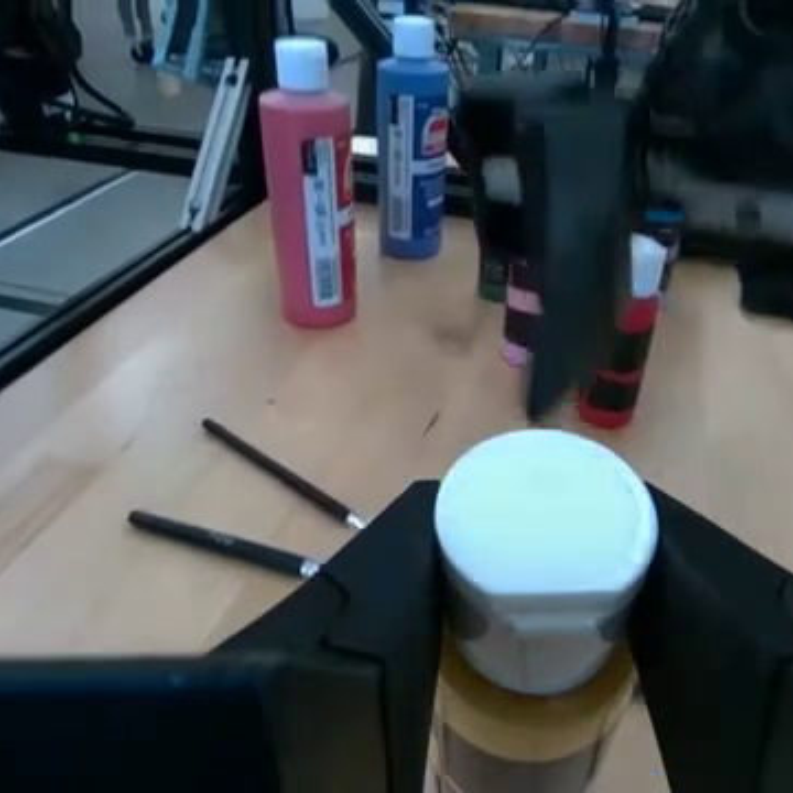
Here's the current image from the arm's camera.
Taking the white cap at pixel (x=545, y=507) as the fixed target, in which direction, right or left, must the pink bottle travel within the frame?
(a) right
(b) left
a
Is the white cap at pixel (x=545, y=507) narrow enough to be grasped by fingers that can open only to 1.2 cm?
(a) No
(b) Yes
a
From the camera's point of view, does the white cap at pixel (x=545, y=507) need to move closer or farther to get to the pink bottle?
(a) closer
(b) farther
b
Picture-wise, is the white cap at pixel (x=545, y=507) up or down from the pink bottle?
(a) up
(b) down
b
